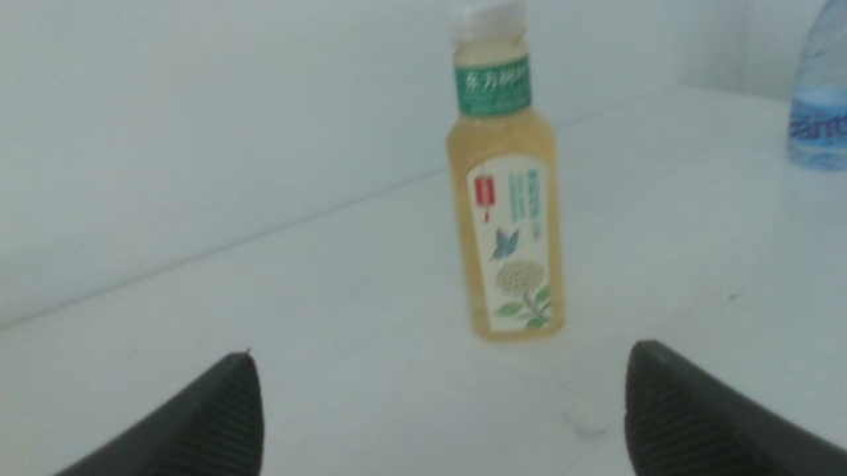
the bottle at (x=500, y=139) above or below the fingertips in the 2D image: above
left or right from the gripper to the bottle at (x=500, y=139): right
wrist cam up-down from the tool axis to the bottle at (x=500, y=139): 9 millimeters up
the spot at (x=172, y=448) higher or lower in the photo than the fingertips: lower
